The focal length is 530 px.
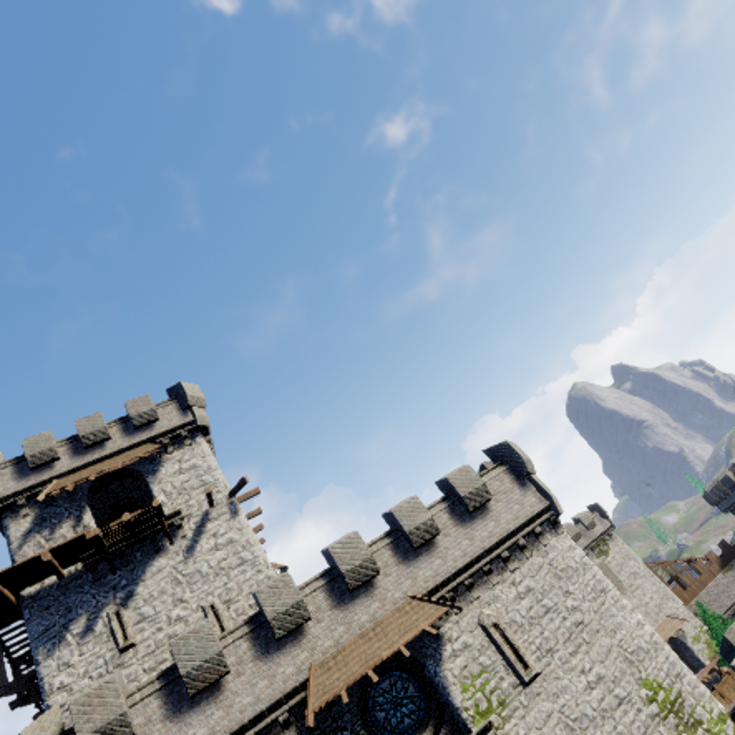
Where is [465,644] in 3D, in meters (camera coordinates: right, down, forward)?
(3.69, 10.24, 19.99)

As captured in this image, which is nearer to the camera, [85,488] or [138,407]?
[85,488]

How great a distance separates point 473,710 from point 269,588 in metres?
8.21

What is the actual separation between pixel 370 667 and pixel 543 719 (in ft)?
20.8

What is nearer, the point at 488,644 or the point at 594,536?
the point at 488,644

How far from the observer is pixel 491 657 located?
64.8 ft

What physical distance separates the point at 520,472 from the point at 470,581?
567 centimetres

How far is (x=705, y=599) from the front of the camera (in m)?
56.0

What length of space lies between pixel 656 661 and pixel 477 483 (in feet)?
30.3

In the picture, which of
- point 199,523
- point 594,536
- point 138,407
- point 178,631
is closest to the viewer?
point 178,631

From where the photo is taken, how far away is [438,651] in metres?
19.8

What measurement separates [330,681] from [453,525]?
7.56 meters

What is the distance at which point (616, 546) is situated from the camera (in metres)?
57.8

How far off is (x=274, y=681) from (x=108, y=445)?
1703 cm

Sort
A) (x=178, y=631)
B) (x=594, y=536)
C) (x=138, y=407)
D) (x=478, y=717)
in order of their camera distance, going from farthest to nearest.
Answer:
1. (x=594, y=536)
2. (x=138, y=407)
3. (x=178, y=631)
4. (x=478, y=717)

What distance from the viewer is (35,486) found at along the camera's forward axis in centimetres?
2820

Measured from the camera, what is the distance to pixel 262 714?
1789 cm

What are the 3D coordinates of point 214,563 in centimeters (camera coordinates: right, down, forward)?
(-727, 944, 2674)

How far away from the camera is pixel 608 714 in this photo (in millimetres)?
18812

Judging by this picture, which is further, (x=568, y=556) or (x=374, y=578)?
(x=568, y=556)

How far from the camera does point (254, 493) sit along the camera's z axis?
99.6ft

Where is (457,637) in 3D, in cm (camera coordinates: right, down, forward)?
(341, 1006, 2013)

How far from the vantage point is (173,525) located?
27693 millimetres
